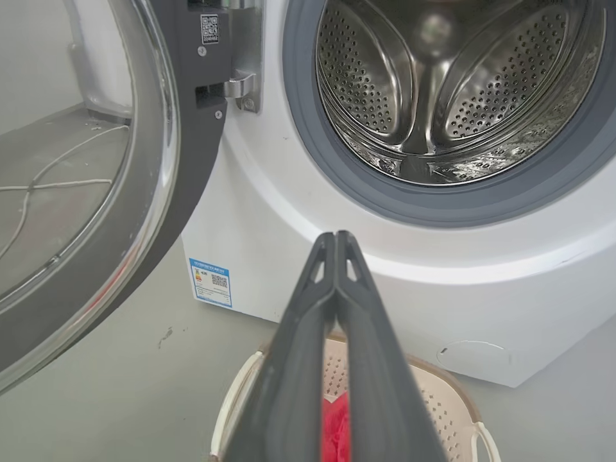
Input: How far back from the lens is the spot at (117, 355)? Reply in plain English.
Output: 55.3 cm or so.
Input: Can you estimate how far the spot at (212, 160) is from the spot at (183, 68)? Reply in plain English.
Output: Roughly 9.1 cm in a straight line.
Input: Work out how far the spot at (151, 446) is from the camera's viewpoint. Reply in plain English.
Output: 46.4 cm.
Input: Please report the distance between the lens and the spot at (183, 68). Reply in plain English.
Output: 25.2 cm, roughly.
